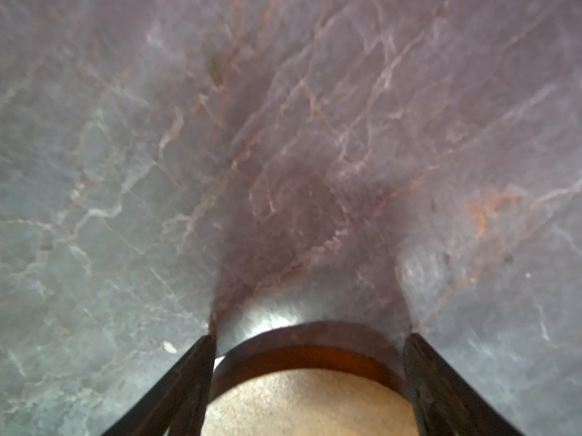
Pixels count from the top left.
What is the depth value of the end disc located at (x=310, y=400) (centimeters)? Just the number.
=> 9.5
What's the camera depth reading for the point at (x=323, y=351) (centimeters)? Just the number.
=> 9.6
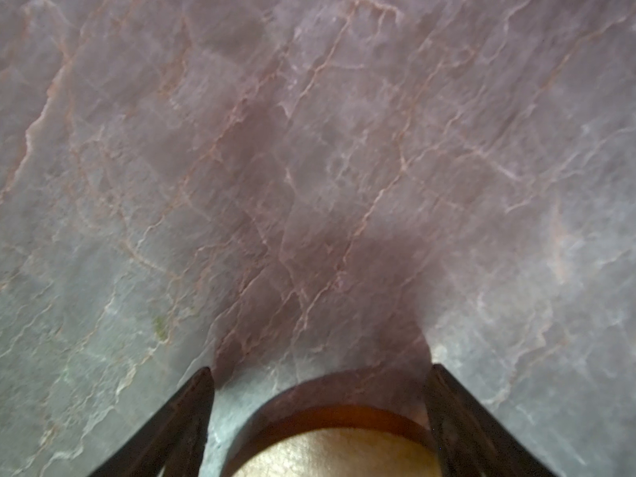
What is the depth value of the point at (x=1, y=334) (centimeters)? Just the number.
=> 10.1
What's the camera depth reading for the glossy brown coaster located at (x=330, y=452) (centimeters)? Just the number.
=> 9.3
